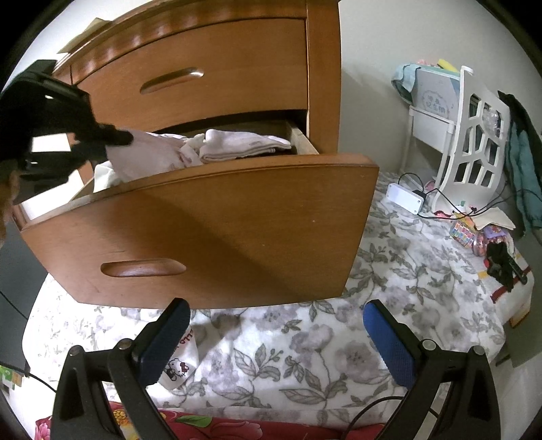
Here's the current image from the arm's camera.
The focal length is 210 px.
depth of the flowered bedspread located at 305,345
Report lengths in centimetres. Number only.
28.3
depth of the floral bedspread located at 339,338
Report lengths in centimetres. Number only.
28.5
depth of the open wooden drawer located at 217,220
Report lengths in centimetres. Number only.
13.0
